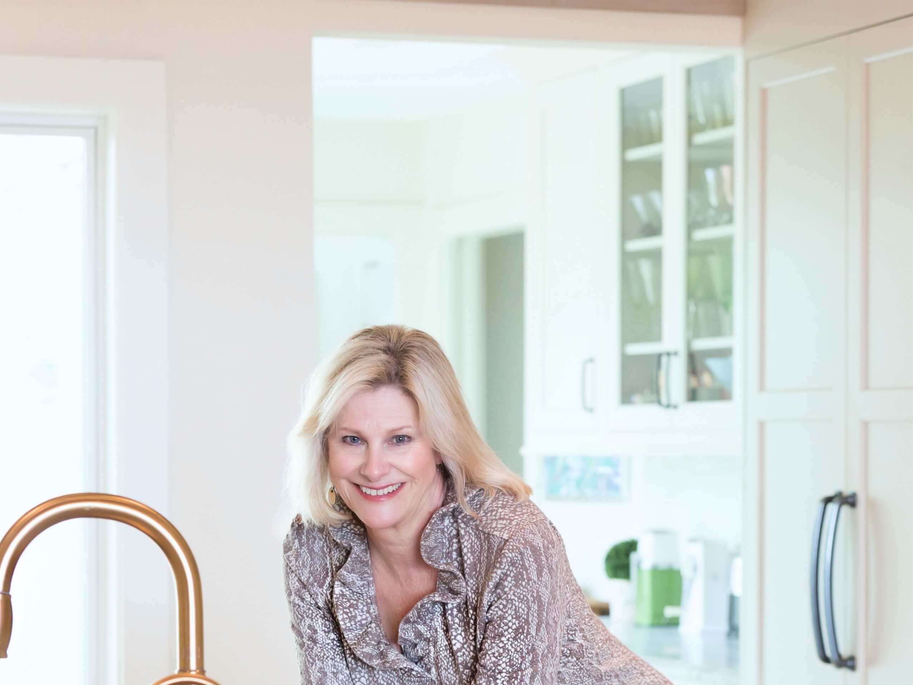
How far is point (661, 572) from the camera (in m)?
6.092
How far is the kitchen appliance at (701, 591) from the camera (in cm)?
606.0
